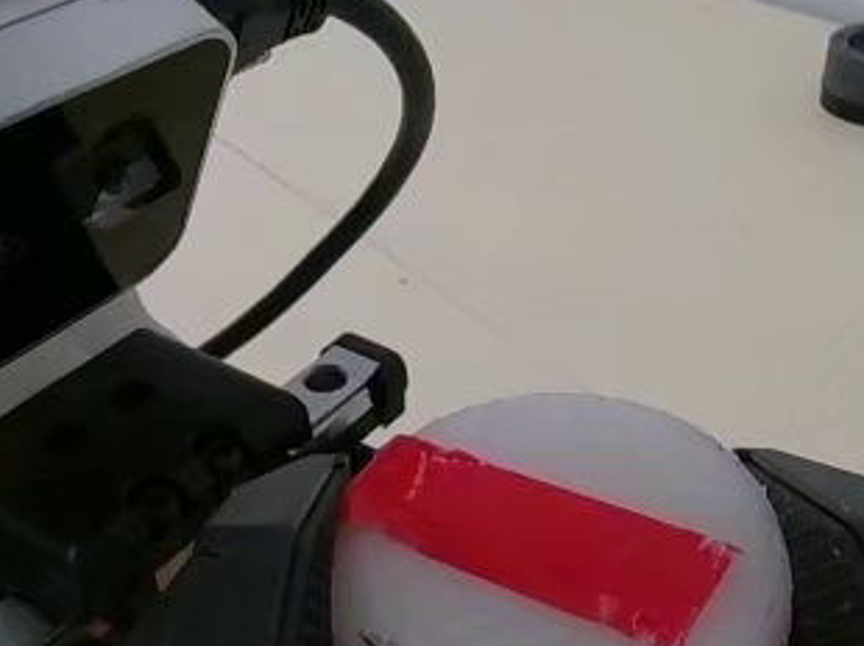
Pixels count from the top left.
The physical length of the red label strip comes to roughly 3.0 cm.
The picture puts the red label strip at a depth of 8.3 cm.
